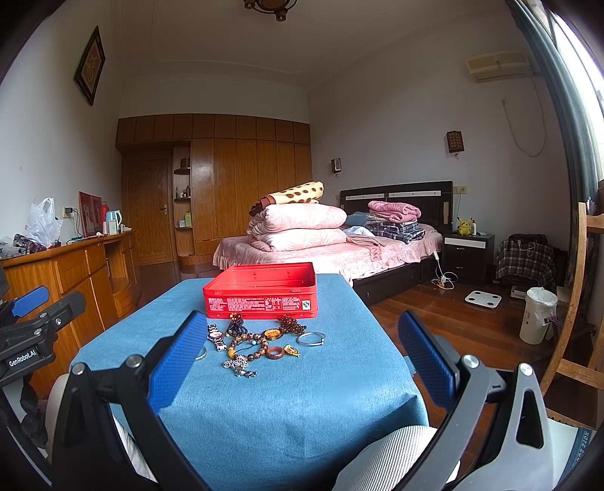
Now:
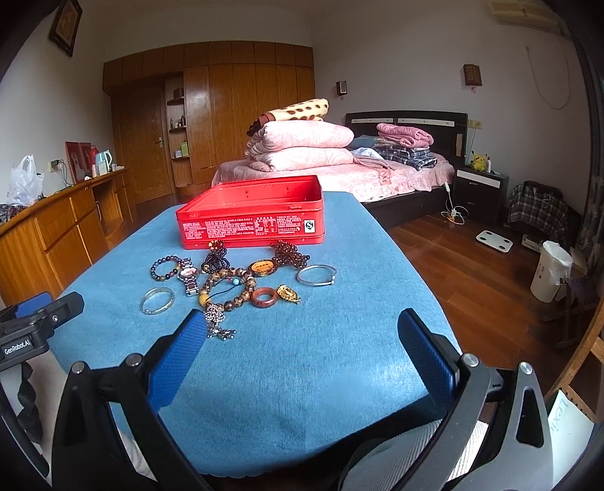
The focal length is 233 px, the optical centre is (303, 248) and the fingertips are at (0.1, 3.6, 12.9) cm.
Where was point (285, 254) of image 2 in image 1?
[288, 325]
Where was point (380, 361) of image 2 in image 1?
[352, 388]
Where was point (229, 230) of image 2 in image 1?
[245, 306]
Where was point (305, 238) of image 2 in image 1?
[303, 313]
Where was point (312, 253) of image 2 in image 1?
[308, 324]
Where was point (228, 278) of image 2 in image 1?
[248, 340]
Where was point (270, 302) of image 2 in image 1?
[279, 355]
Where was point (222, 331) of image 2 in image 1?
[247, 372]
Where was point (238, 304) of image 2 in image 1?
[257, 356]
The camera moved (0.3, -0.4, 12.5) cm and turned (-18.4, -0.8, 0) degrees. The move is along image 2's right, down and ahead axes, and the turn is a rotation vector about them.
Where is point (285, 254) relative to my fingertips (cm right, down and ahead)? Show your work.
In image 1: (288, 325)
Lens distortion: small
Without the rotation = (288, 325) rotated by (18.4, 0.8, 0) degrees = (292, 248)
Parallax in x = 292 − 285 = 7 px, too small to triangulate
Estimated depth ≈ 31.7 cm
Right of the camera = (x − centre x) × depth / focal length = (285 − 303) × 31.7 / 233 = -2.4 cm
Down from the camera = (y − centre y) × depth / focal length = (254 − 248) × 31.7 / 233 = 0.8 cm
Offset = (right, down, depth) − fingertips = (-2.4, 0.8, 31.7) − (0.1, 3.6, 12.9) = (-2.5, -2.8, 18.8) cm
Would closing now pinch that exact spot? no
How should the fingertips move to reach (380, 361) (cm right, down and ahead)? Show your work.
In image 1: (352, 388)
Lens distortion: too large to triangulate
Estimated depth ≈ 16.7 cm
Right of the camera ≈ 6.3 cm
Down from the camera ≈ 9.3 cm
Offset = (right, down, depth) − fingertips = (6.3, 9.3, 16.7) − (0.1, 3.6, 12.9) = (6.2, 5.7, 3.8) cm
Would closing now pinch that exact spot? no
